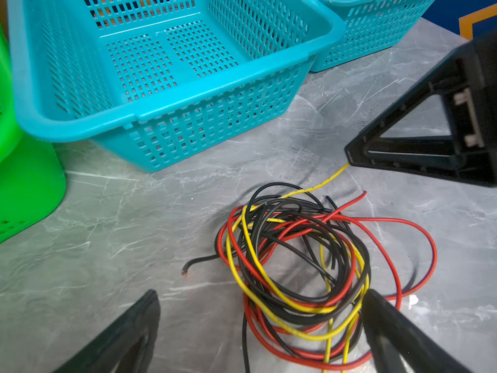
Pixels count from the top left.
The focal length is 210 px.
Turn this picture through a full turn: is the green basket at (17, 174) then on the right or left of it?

left

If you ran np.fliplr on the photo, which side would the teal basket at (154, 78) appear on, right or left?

right

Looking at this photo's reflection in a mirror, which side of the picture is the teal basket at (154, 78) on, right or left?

right

